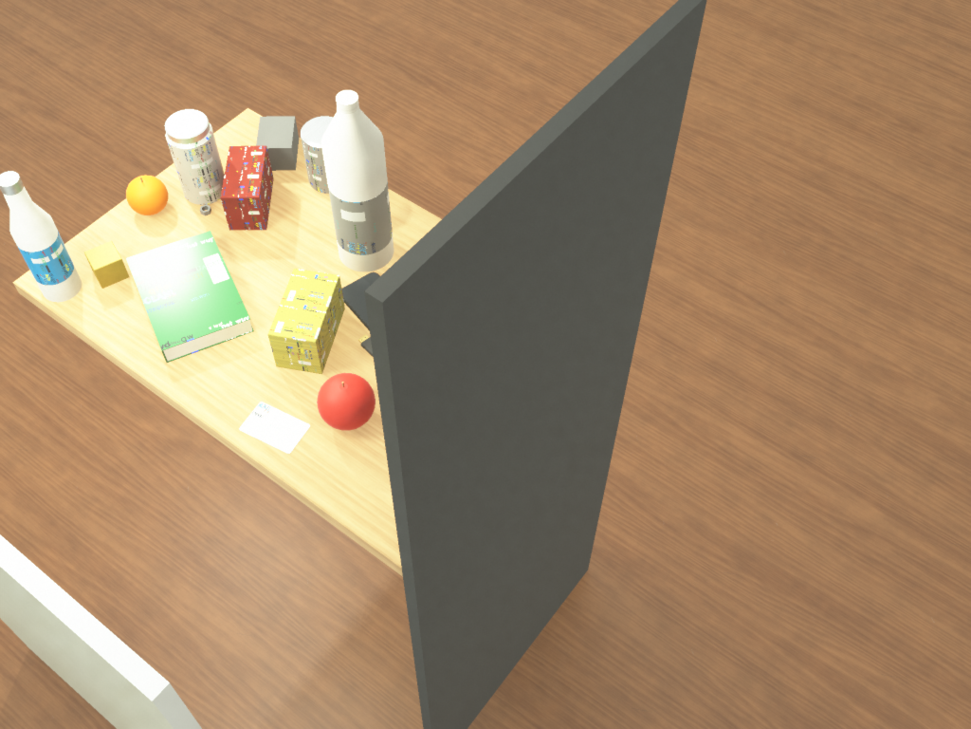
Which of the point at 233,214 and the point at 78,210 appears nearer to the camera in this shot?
the point at 233,214

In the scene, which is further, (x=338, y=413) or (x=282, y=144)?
(x=282, y=144)

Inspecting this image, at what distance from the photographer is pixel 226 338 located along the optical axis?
155.5 cm

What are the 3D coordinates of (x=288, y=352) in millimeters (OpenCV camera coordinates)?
(-283, -17, 1494)

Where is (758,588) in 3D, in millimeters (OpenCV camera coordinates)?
(597, 491, 2274)

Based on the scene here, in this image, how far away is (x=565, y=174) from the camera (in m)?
1.044

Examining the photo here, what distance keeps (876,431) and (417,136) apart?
5.067 feet

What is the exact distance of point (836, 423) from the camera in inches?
99.43

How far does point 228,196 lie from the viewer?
1.629 m

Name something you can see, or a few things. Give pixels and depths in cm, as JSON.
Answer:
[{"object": "jar", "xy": [195, 156], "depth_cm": 162.9}, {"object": "block", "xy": [106, 264], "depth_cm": 158.6}]

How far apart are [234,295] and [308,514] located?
3.009ft

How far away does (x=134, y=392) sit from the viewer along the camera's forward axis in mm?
2562

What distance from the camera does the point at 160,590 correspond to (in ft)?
7.415

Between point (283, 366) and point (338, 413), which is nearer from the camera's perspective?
point (338, 413)

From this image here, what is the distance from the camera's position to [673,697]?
7.002 feet

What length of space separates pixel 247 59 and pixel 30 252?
1.978 m

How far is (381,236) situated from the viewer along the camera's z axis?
1.592m

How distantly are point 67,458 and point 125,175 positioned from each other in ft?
3.110
